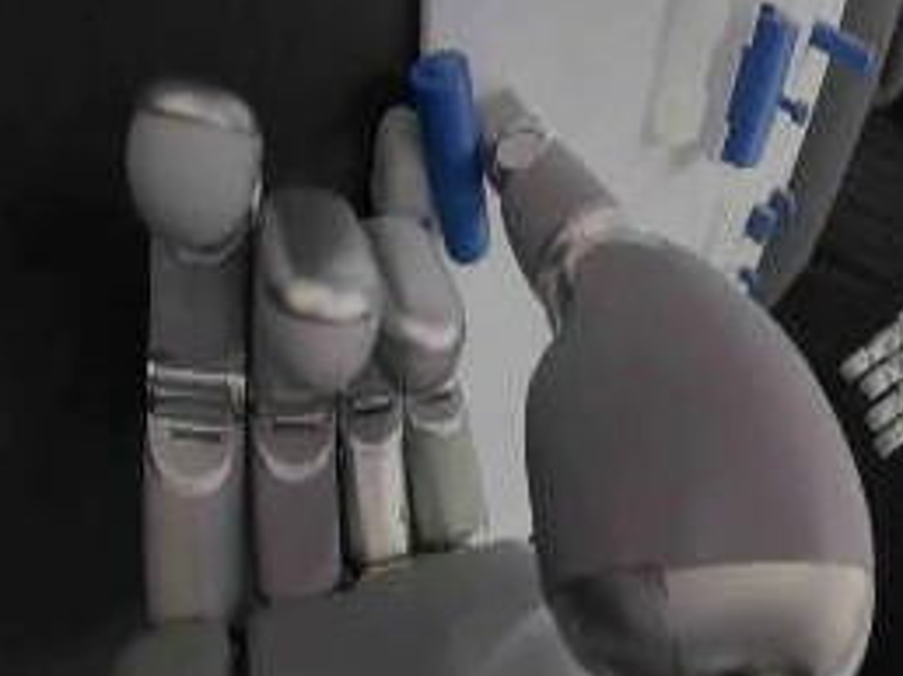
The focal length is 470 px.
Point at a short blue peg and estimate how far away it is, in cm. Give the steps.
Location: (453, 152)
Endpoints: (432, 55), (479, 259)
Size in the image = √((479 - 432)² + (259 - 55)²) = 209 px
Real size ≈ 5.3 cm
Distance = focal length · real size / size in the image = 470 · 5.3 / 209 = 11.9 cm
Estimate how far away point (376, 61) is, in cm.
11.3
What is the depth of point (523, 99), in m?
0.144
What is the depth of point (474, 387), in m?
0.200
